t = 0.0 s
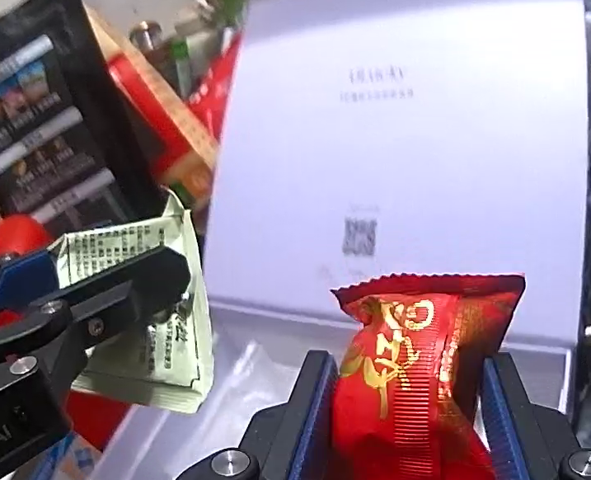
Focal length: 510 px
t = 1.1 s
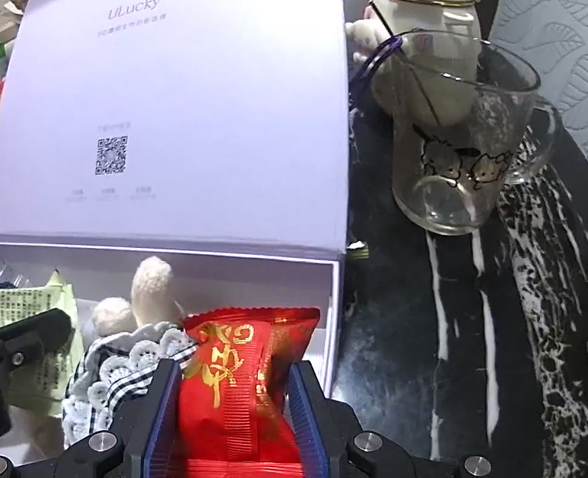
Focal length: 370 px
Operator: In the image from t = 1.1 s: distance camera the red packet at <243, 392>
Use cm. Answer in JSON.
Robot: {"value_cm": 9.7}
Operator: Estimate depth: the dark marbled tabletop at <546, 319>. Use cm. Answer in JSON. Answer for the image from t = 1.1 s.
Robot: {"value_cm": 18.3}
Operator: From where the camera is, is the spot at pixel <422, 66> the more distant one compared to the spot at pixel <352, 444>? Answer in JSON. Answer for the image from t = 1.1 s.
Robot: {"value": true}
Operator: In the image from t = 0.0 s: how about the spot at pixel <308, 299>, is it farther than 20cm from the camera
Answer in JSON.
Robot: {"value": true}
